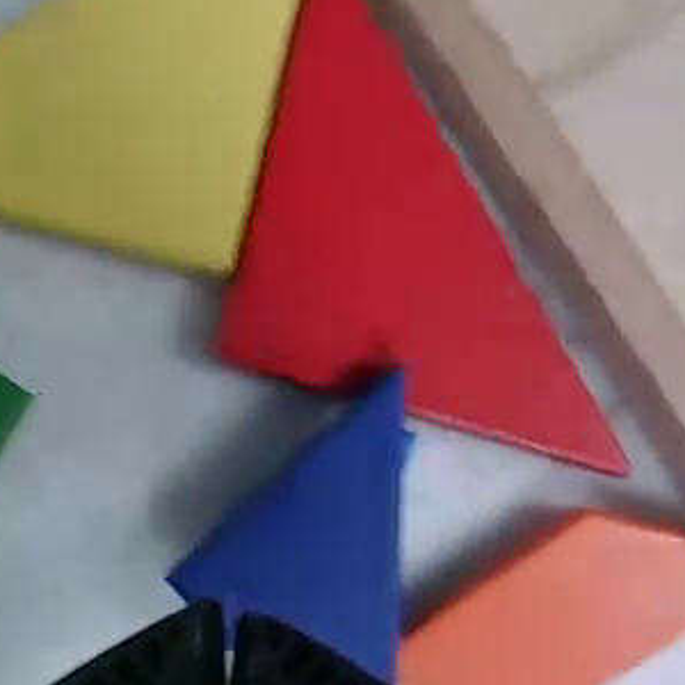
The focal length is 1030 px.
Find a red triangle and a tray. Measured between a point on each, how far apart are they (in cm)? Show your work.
Red triangle: at (384, 288), depth ≈ 16.3 cm
Tray: at (606, 263), depth ≈ 16.8 cm
Difference in the image plane ≈ 3.7 cm
Depth difference = 16.8 - 16.3 = 0.5 cm
Distance = sqrt(difference in the image plane^2 + depth difference^2) = sqrt(3.7^2 + 0.5^2) = 3.7 cm
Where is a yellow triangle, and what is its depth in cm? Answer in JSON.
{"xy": [110, 92], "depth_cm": 15.8}
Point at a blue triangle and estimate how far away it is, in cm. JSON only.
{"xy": [316, 533], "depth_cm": 15.3}
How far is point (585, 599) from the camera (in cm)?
16.5
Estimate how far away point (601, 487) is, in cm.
17.0
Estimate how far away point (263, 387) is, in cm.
16.7
